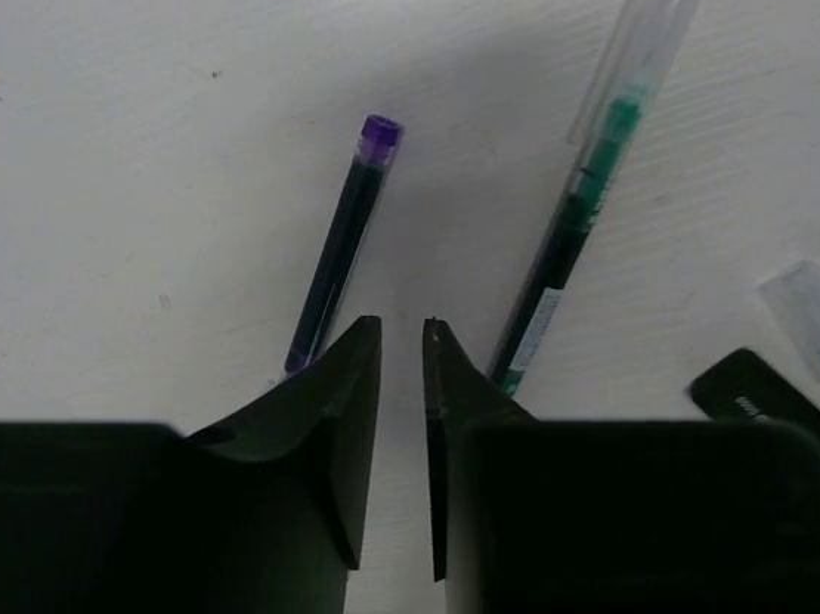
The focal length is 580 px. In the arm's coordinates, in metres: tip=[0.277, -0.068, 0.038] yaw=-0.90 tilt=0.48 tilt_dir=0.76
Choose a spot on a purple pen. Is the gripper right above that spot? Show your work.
Purple pen: at (342, 245)
Going straight down, the gripper lands at: (409, 285)
Gap right in the image ≈ -0.019 m
Gap up in the image ≈ 0.014 m
Image right, in the arm's axes = (cos(yaw), sin(yaw)) = (cos(-0.90), sin(-0.90)) = (0.622, -0.783)
Image up, in the arm's axes = (-sin(yaw), cos(yaw)) = (0.783, 0.622)
Move = gap right × image right + gap up × image up = -0.019 × (0.622, -0.783) + 0.014 × (0.783, 0.622) = (-0.001, 0.024) m
Goal = tip + move = (0.277, -0.068) + (-0.001, 0.024) = (0.276, -0.044) m
Length of the move = √((-0.001)² + 0.024²) = 0.024 m
Lined up (within 0.02 m)? 0.024 ≥ 0.02, so no
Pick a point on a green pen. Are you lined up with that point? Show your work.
Green pen: at (581, 216)
Going straight down, the gripper lands at: (409, 285)
Gap right in the image ≈ 0.048 m
Gap up in the image ≈ 0.025 m
Image right, in the arm's axes = (cos(yaw), sin(yaw)) = (cos(-0.90), sin(-0.90)) = (0.622, -0.783)
Image up, in the arm's axes = (-sin(yaw), cos(yaw)) = (0.783, 0.622)
Move = gap right × image right + gap up × image up = 0.048 × (0.622, -0.783) + 0.025 × (0.783, 0.622) = (0.049, -0.022) m
Goal = tip + move = (0.277, -0.068) + (0.049, -0.022) = (0.326, -0.090) m
Length of the move = √(0.049² + (-0.022)²) = 0.054 m
Lined up (within 0.02 m)? 0.054 ≥ 0.02, so no
